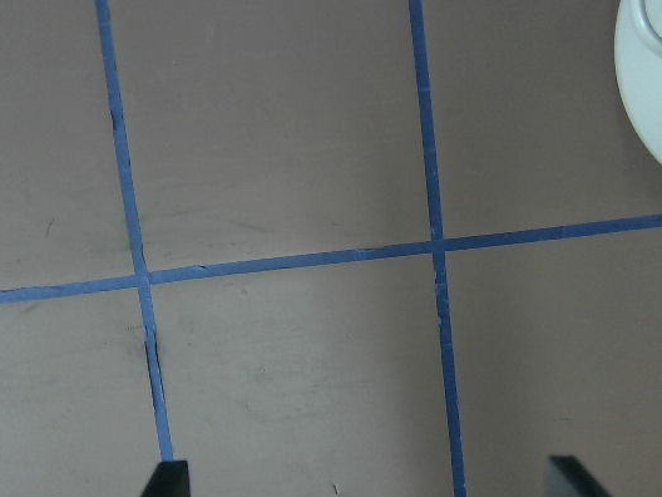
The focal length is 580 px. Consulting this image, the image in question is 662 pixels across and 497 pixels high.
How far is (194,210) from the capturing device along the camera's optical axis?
1.515 feet

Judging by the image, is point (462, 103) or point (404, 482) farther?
point (404, 482)

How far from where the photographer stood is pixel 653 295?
0.459m

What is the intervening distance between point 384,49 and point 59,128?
0.263 m

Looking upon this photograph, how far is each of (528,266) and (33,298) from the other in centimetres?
40.2

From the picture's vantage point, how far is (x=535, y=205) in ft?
1.493

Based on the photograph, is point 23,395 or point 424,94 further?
point 23,395

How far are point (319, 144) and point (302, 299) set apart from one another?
0.123m

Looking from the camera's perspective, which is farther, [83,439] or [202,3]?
[83,439]

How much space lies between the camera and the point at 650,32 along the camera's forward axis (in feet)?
1.059

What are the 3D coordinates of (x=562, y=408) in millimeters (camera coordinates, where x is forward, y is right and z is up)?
(470, 187, -129)

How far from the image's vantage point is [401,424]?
0.475 meters

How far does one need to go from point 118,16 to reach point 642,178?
0.423 meters

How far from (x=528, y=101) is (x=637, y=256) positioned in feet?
0.487

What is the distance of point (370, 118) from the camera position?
45.2 centimetres

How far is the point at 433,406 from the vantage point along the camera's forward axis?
1.550ft

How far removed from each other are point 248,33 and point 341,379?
283mm

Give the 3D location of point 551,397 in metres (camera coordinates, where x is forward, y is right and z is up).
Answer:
(0.469, 0.178, -0.120)

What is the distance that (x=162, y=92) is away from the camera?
17.86 inches

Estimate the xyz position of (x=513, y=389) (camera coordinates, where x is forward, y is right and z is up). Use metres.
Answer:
(0.470, 0.147, -0.114)

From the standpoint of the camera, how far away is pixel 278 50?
0.449m
